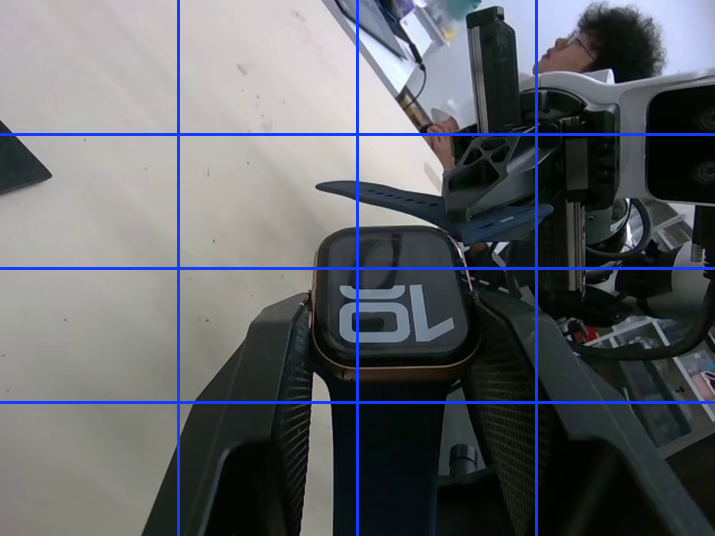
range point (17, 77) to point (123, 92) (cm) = 4.2
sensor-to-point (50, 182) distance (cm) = 14.8
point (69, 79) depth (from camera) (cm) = 17.4
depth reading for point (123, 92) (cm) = 19.3
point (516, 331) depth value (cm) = 7.2
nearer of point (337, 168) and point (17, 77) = point (17, 77)
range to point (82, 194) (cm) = 15.5
